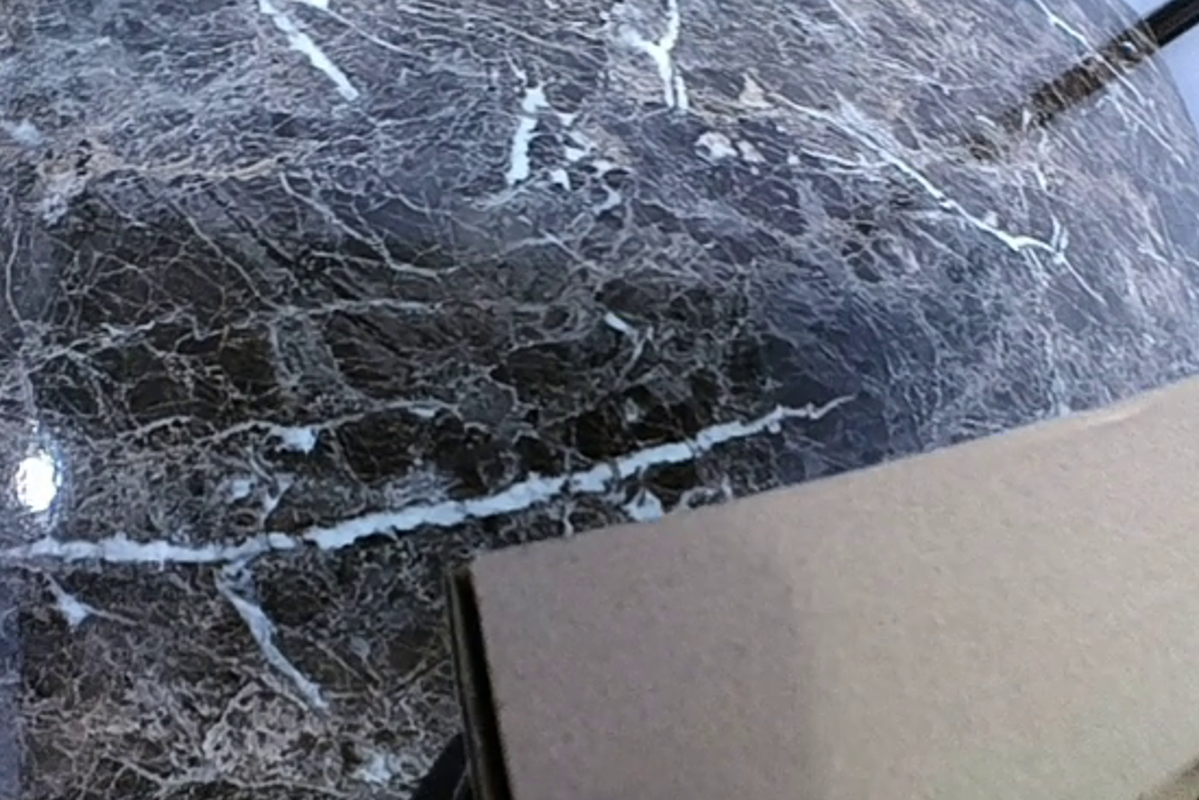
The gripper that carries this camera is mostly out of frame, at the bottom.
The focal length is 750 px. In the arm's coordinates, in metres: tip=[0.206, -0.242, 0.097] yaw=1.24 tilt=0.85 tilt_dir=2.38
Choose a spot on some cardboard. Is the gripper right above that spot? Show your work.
Cardboard: at (890, 676)
Going straight down, the gripper lands at: (467, 701)
Offset right in the picture ≈ 0.011 m
Offset up in the picture ≈ 0.013 m
Picture right, in the arm's axes = (cos(yaw), sin(yaw)) = (cos(1.24), sin(1.24)) = (0.325, 0.946)
Picture up, in the arm's axes = (-sin(yaw), cos(yaw)) = (-0.946, 0.325)
Move = offset right × picture right + offset up × picture up = 0.011 × (0.325, 0.946) + 0.013 × (-0.946, 0.325) = (-0.009, 0.015) m
New position = tip + move = (0.206, -0.242) + (-0.009, 0.015) = (0.197, -0.227) m
Distance to move = √((-0.009)² + 0.015²) = 0.017 m
Lined up (within 0.02 m)? 0.017 < 0.02, so yes
